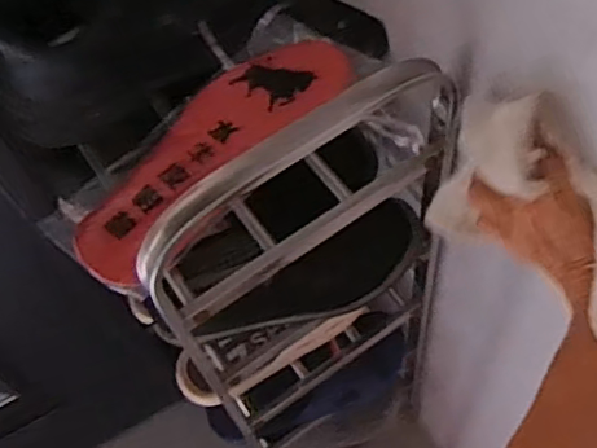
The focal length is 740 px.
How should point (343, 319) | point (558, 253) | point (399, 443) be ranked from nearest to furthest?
point (558, 253), point (343, 319), point (399, 443)

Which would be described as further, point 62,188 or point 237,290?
point 62,188

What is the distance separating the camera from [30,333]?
1.29 meters

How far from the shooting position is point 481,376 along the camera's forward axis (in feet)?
2.65

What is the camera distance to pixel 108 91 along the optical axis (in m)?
0.66

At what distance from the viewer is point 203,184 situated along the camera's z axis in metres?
0.45

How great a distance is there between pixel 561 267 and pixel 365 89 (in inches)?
6.67

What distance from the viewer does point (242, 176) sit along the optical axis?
46.1 centimetres

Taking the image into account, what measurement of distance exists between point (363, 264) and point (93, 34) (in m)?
0.45

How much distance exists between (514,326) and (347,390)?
335mm

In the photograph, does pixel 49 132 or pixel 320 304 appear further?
pixel 320 304

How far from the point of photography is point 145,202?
567 mm

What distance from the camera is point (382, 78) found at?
1.617 ft

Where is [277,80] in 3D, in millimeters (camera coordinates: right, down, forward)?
(-17, -117, 607)

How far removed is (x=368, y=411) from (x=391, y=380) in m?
0.06

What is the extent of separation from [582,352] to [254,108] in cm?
32.0

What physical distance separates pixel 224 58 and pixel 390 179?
17.6cm

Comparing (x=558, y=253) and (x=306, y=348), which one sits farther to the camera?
(x=306, y=348)

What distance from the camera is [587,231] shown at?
0.42 meters

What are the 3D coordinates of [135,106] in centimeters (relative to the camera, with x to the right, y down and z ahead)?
(-15.2, -10.9, 69.3)

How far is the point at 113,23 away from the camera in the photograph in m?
0.64

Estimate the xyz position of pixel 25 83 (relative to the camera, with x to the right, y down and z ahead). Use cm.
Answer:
(-21.2, -10.9, 57.8)

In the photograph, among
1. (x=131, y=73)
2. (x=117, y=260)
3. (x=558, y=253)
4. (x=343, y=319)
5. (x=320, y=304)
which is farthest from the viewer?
(x=320, y=304)
